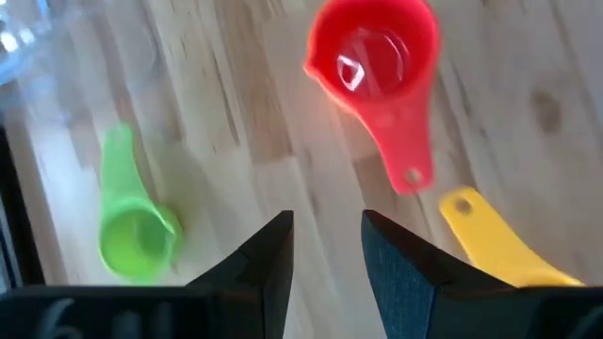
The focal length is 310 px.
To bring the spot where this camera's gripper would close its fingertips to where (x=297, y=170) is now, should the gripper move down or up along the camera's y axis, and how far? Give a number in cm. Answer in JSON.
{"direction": "up", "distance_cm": 2.0}

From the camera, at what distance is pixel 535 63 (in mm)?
232

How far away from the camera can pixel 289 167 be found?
26.2 cm

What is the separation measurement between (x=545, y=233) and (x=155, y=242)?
12.72 inches

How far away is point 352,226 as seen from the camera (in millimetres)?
254

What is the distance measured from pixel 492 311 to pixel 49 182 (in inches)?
14.73

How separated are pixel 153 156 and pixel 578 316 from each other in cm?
30.0

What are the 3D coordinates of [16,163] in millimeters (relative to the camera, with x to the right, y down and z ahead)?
(-286, -9, 301)

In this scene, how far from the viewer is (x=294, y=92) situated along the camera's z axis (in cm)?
26.1

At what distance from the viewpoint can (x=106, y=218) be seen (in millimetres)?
250

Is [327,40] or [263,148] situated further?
[263,148]

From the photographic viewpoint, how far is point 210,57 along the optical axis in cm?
27.2

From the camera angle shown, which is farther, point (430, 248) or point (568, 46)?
point (568, 46)

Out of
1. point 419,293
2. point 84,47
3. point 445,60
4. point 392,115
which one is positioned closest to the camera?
point 419,293

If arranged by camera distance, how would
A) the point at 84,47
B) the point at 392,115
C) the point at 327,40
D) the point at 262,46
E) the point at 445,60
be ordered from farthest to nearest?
the point at 84,47 > the point at 262,46 > the point at 445,60 > the point at 327,40 > the point at 392,115

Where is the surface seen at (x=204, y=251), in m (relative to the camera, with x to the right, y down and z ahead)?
(-0.088, 0.071, 0.273)

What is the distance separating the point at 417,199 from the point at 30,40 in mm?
396

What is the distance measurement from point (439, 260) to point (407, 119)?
0.470ft

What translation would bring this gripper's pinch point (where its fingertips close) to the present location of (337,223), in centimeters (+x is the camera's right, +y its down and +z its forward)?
(1.9, 2.4, 14.6)

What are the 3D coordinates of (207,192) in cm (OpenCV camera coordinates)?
(-8.6, 1.8, 27.2)

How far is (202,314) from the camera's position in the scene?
3.6 cm

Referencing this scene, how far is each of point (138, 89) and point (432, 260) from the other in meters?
0.297

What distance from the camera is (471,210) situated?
0.212m

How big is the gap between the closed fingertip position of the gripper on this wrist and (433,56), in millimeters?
141

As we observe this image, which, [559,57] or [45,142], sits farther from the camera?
[45,142]

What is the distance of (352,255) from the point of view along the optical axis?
0.254 metres

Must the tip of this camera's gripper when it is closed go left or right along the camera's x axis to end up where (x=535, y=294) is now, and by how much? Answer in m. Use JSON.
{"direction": "right", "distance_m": 0.019}
